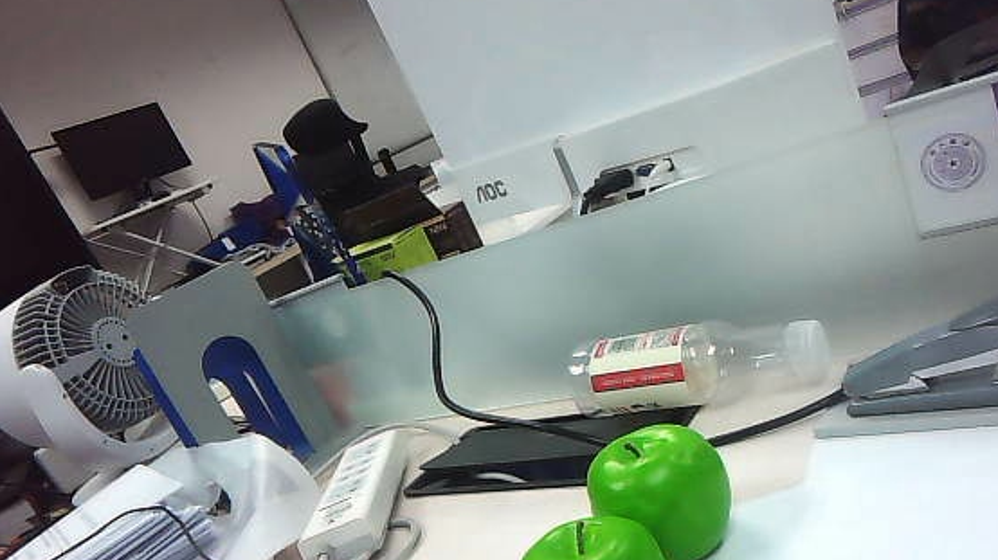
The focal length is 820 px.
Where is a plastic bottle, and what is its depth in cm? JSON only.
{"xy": [701, 362], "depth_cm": 61.9}
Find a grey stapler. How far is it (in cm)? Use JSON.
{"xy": [979, 359], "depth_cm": 48.0}
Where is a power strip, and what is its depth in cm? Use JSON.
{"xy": [346, 528], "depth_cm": 62.9}
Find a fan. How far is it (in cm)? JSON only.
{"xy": [53, 375], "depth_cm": 91.7}
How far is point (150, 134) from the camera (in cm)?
386.1
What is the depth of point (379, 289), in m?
0.836
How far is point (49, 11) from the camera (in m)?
3.681
